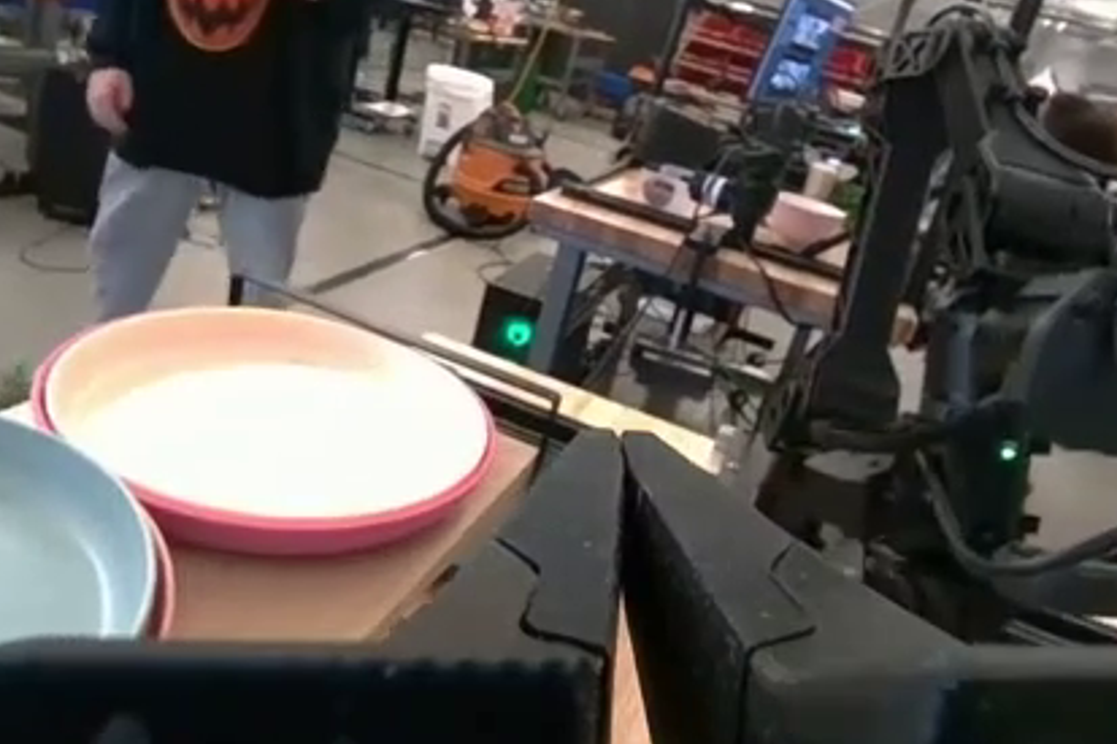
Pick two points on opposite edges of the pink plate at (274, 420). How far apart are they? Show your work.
True size ≈ 18.4 cm
Edges: (43, 418), (499, 445)
Size in the image = √((499 - 43)² + (445 - 418)²) = 457 px
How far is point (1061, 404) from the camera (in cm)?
40.3
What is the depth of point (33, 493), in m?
0.281
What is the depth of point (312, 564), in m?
0.328
